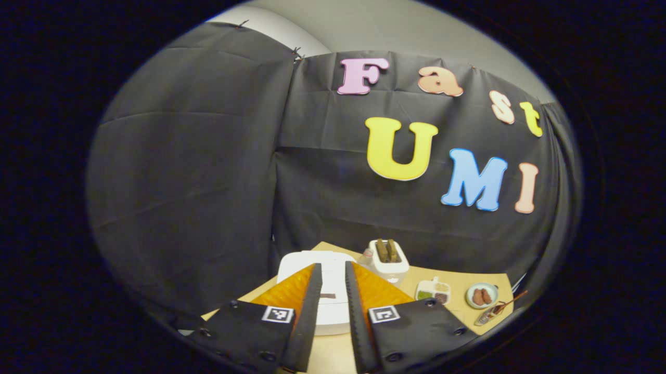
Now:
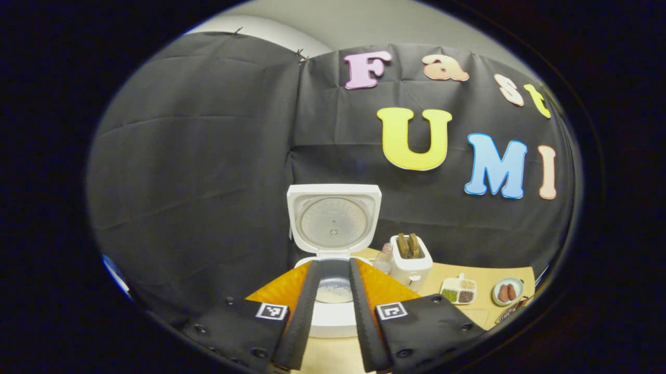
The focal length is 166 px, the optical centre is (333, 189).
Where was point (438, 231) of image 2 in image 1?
[414, 237]
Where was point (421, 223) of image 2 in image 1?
[398, 229]
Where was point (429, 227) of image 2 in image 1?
[405, 233]
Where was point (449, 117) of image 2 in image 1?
[435, 131]
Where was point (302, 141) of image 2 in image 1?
[287, 142]
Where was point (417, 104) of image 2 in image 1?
[406, 115]
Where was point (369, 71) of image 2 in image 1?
[364, 78]
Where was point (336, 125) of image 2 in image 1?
[324, 129]
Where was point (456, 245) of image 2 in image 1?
[430, 250]
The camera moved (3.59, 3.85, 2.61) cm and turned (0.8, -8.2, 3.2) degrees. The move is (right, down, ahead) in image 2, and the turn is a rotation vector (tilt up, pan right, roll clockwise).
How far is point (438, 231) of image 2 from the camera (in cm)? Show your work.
Same point in image 1: (414, 237)
Lens distortion: too large to triangulate
Estimated depth ≈ 71.6 cm
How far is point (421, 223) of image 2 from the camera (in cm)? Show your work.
Same point in image 1: (398, 229)
Lens distortion: too large to triangulate
Estimated depth ≈ 76.0 cm
